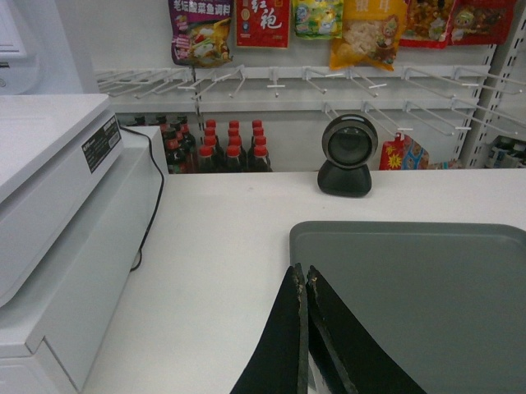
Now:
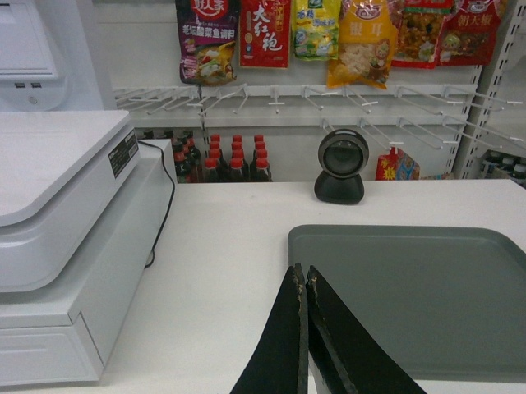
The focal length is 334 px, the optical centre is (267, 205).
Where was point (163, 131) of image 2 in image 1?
[156, 117]
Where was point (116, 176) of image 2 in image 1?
[92, 169]
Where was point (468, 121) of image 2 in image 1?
[478, 105]
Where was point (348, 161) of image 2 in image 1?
[355, 149]
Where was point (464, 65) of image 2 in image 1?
[477, 44]
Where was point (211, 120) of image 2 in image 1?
[206, 104]
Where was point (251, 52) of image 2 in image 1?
[248, 30]
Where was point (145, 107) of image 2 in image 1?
[134, 91]
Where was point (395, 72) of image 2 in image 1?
[403, 52]
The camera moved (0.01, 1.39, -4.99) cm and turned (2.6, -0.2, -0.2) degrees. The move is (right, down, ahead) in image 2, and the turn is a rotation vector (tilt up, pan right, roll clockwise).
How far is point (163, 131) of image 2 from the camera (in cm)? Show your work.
In image 1: (156, 117)
Lens distortion: small
Corrected for the turn = (156, 117) rotated by (-2.6, 0.2, 0.2) degrees = (159, 133)
Parallax in x = 159 - 163 = -4 px, too small to triangulate
Depth by eye ≈ 106.5 cm
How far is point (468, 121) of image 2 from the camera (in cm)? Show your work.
In image 1: (478, 105)
Lens distortion: small
Corrected for the turn = (478, 105) rotated by (-2.6, 0.2, 0.2) degrees = (477, 122)
Parallax in x = 477 - 468 = 9 px, too small to triangulate
Depth by eye ≈ 112.4 cm
